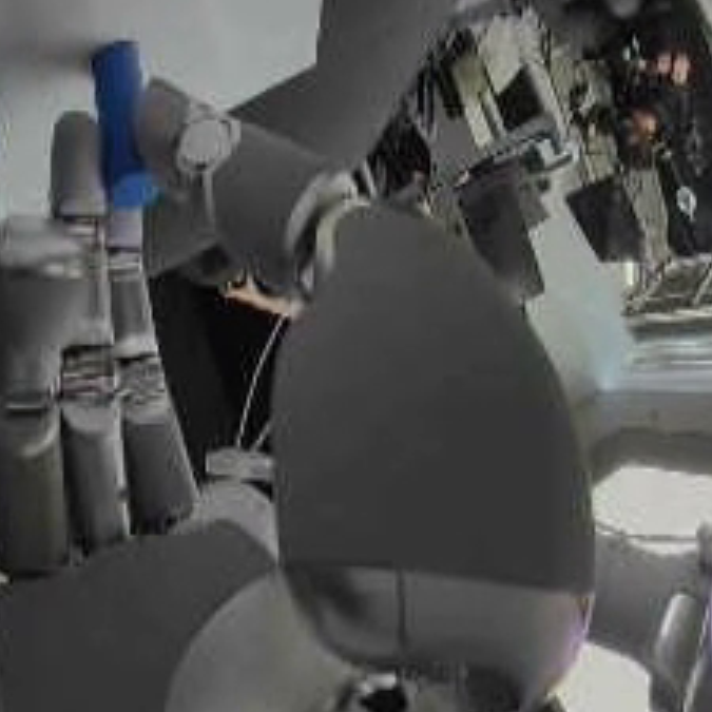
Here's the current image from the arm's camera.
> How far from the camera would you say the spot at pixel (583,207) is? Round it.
The camera is 104 inches from the spot at pixel (583,207).
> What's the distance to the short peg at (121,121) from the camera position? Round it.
I'd estimate 4 inches.
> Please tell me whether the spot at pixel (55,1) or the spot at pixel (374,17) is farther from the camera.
That's the spot at pixel (374,17).
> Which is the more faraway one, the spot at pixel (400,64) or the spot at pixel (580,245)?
Probably the spot at pixel (580,245).
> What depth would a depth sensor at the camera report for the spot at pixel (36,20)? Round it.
It's roughly 3 inches from the lens.
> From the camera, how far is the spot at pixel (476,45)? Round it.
45 inches, roughly.
